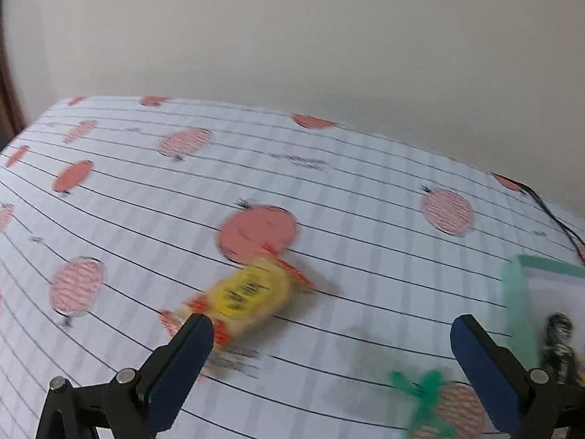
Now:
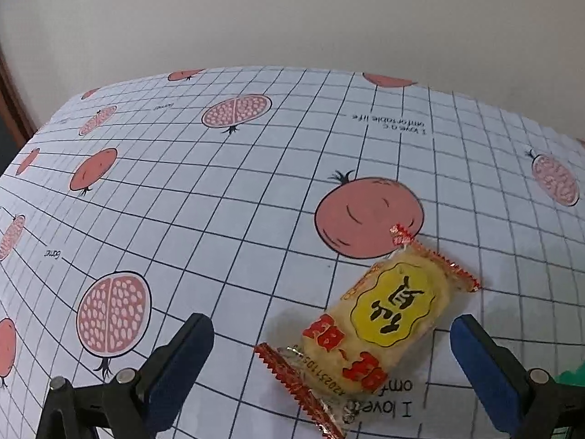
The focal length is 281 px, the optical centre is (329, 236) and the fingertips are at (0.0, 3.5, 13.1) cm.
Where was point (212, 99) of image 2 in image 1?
[169, 129]
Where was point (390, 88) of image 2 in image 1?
[312, 129]
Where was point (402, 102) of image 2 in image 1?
[316, 142]
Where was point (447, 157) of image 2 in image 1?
[338, 191]
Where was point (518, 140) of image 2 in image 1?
[418, 176]
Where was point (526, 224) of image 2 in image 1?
[396, 249]
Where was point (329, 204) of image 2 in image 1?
[229, 224]
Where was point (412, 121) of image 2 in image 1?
[318, 159]
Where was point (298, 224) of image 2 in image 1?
[206, 236]
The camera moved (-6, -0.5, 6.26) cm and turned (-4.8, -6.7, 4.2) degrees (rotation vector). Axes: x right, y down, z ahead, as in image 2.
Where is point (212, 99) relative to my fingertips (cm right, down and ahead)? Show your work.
Same point in image 1: (169, 129)
Lens distortion: too large to triangulate
Estimated depth ~ 26.5 cm
Right of the camera ~ -13.0 cm
Down from the camera ~ -15.2 cm
Offset = (right, down, depth) - fingertips = (-13.0, -15.2, 26.5) - (0.0, 3.5, 13.1) = (-13.0, -18.7, 13.4) cm
Would closing now pinch that exact spot? no
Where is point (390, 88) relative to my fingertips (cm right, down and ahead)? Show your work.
Same point in image 1: (312, 129)
Lens distortion: too large to triangulate
Estimated depth ~ 26.9 cm
Right of the camera ~ 6.6 cm
Down from the camera ~ -16.1 cm
Offset = (right, down, depth) - fingertips = (6.6, -16.1, 26.9) - (0.0, 3.5, 13.1) = (6.6, -19.6, 13.8) cm
Would closing now pinch that exact spot? no
